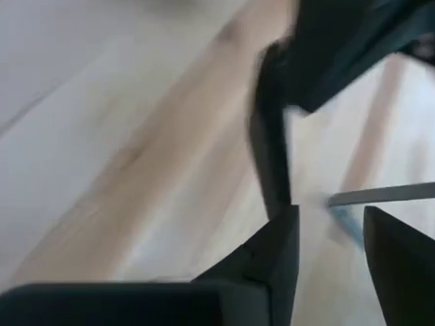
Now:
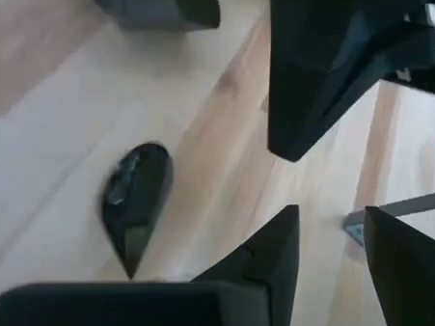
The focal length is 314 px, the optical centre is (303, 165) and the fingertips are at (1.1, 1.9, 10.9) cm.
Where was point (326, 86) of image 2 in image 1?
[363, 27]
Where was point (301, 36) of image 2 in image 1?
out of view
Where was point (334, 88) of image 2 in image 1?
[369, 31]
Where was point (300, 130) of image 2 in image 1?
[322, 79]
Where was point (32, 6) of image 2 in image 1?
out of view
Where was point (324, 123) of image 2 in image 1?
[347, 76]
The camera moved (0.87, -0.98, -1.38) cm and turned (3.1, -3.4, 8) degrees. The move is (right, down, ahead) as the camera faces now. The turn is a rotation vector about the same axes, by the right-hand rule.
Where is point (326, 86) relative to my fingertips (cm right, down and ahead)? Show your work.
In image 1: (363, 27)
Lens distortion: small
Corrected for the turn = (363, 27) rotated by (-3.1, 3.4, -8) degrees = (362, 37)
Disparity in y = 37 - 86 = -49 px
Pixels from centre = 37 - 165 = -128 px
Depth = (focal length * move down - pixels from centre * move ahead) / disparity = (314 * (-0.98) - (-128) * (-1.38)) / (-49) = (-307.72 - 176.64) / (-49) = -484.36 / (-49) = 9.9 cm
Right of the camera = (x - centre x) * depth / focal length = (326 - 303) * 9.9 / 314 = 0.7 cm
Down from the camera = (y - centre y) * depth / focal length = (86 - 165) * 9.9 / 314 = -2.5 cm
Offset = (right, down, depth) - fingertips = (0.7, -2.5, 9.9) - (1.1, 1.9, 10.9) = (-0.4, -4.4, -1.0) cm
Would the fingertips close on that exact spot? no
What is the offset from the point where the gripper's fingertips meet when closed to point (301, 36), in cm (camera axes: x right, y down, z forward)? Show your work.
In image 1: out of view, so can't triangulate
Depth by eye ~ 10.3 cm
Right of the camera = (x - centre x) * depth / focal length = (301 - 303) * 10.3 / 314 = -0.1 cm
Down from the camera = (y - centre y) * depth / focal length = (36 - 165) * 10.3 / 314 = -4.2 cm
Offset = (right, down, depth) - fingertips = (-0.1, -4.2, 10.3) - (1.1, 1.9, 10.9) = (-1.2, -6.1, -0.6) cm
Would the fingertips close on that exact spot? no
